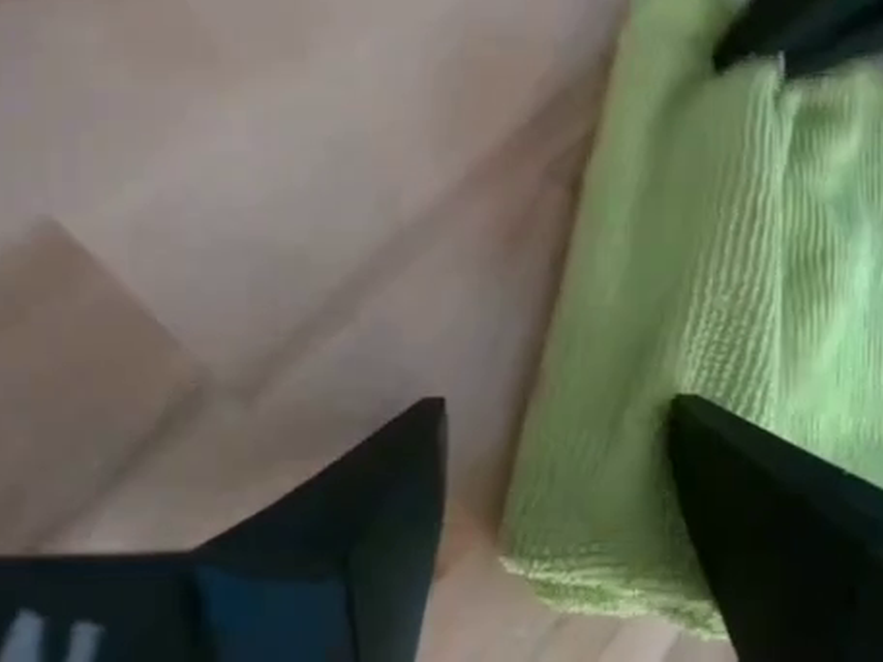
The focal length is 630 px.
Align with the green towel at (841,273): left or right?
(A) right (B) left
A
Where along the depth axis is the green towel at (841,273), counting from the camera?
(A) 24 centimeters (B) 8 centimeters (C) 14 centimeters (D) 4 centimeters
C
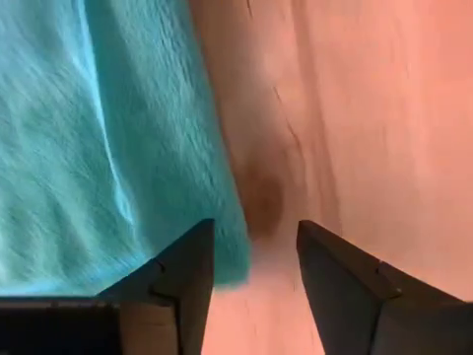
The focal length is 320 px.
Align with the teal towel at (71,164): left or right?
(A) left (B) right
A
Where along the depth axis is the teal towel at (71,164), counting from the camera?
(A) 28 centimeters (B) 10 centimeters (C) 19 centimeters (D) 14 centimeters
D
